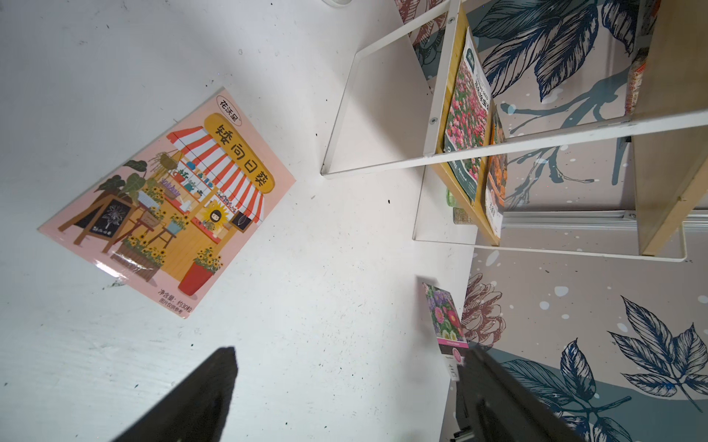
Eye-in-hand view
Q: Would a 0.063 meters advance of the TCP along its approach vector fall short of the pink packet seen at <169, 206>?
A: yes
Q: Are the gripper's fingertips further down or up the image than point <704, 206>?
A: down
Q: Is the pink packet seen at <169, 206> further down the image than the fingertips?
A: no
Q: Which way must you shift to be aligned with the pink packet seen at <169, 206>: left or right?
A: left
